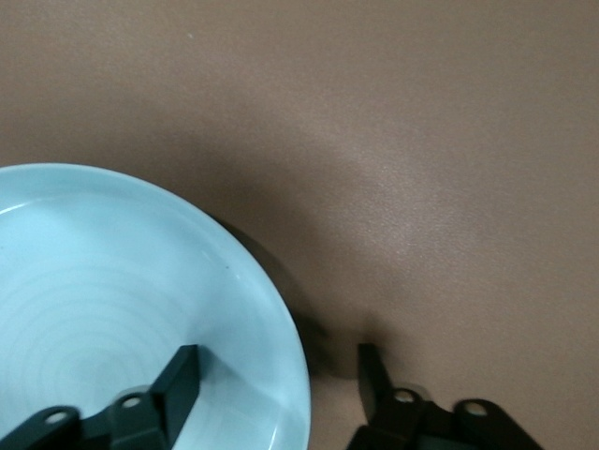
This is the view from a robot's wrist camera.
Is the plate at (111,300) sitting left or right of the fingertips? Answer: left
